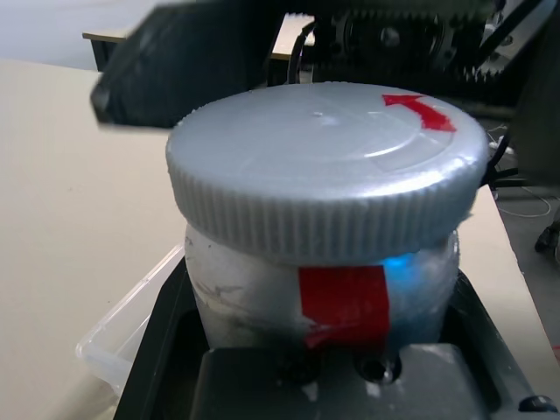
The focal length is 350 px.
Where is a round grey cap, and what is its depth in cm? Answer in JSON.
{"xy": [321, 174], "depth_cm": 5.8}
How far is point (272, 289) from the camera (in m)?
0.063
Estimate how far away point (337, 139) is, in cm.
6.7
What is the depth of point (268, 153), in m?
0.064
